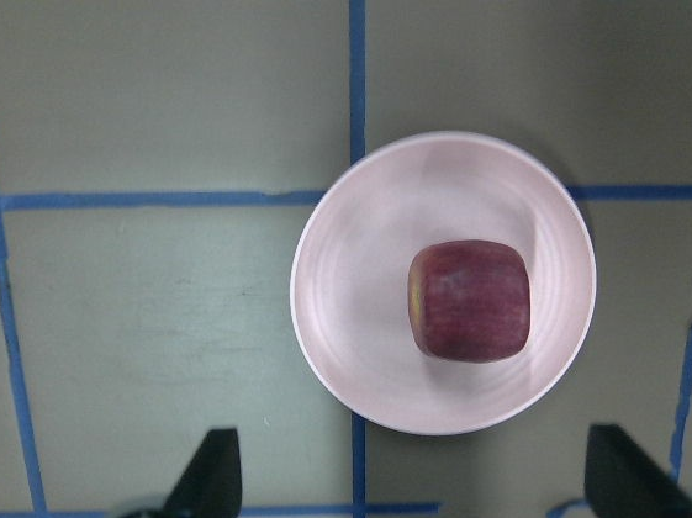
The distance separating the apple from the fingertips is 17.2 centimetres.
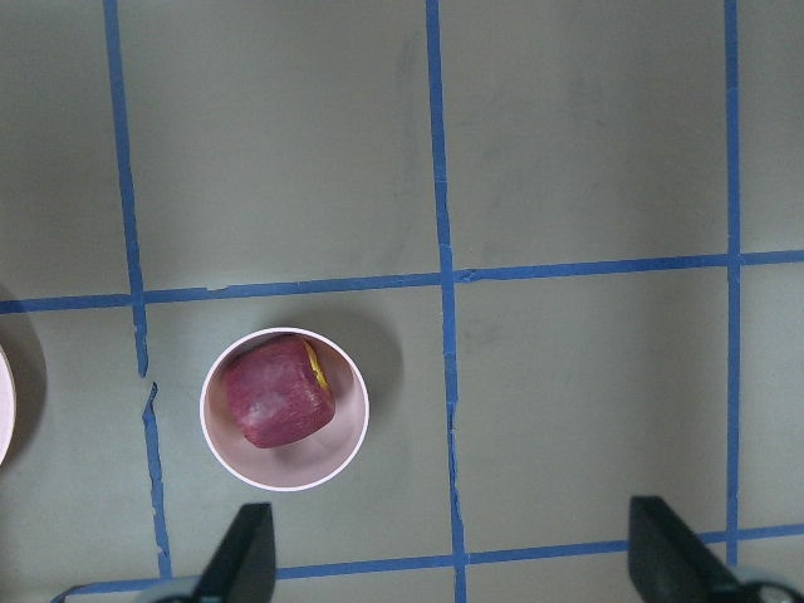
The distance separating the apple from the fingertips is 26.5 centimetres.
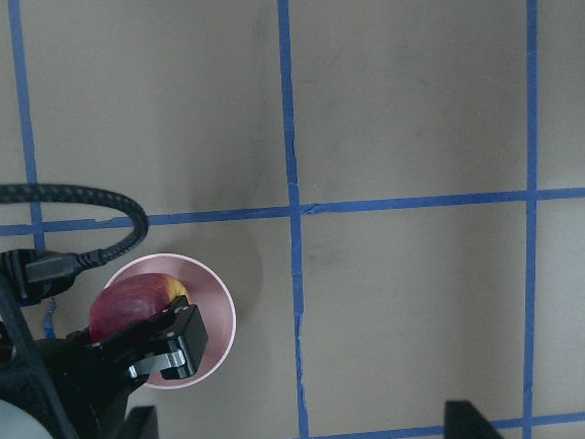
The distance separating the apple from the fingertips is 19.0 centimetres.
